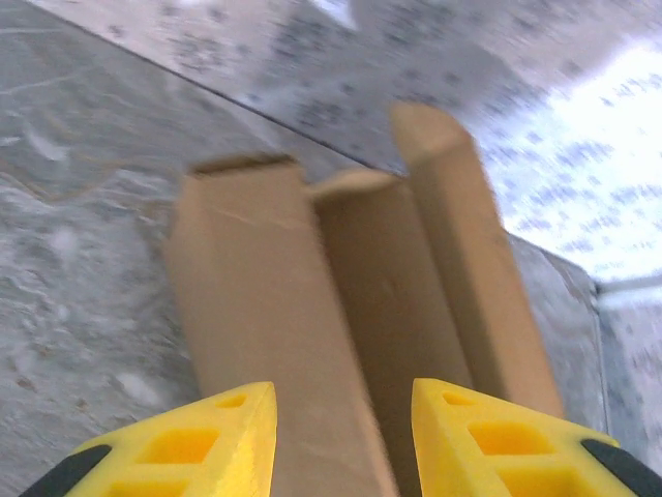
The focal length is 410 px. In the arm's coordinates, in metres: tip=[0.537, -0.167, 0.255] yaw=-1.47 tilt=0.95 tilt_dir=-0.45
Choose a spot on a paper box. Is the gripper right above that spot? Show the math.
Paper box: at (363, 269)
Where the gripper would land: (138, 388)
Gap right in the image ≈ 0.118 m
Gap up in the image ≈ 0.081 m
Image right, in the arm's axes = (cos(yaw), sin(yaw)) = (cos(-1.47), sin(-1.47)) = (0.101, -0.995)
Image up, in the arm's axes = (-sin(yaw), cos(yaw)) = (0.995, 0.101)
Move = gap right × image right + gap up × image up = 0.118 × (0.101, -0.995) + 0.081 × (0.995, 0.101) = (0.093, -0.109) m
New position = tip + move = (0.537, -0.167) + (0.093, -0.109) = (0.630, -0.276) m
Distance to move = √(0.093² + (-0.109)²) = 0.143 m
Lined up (within 0.02 m)? 0.143 ≥ 0.02, so no
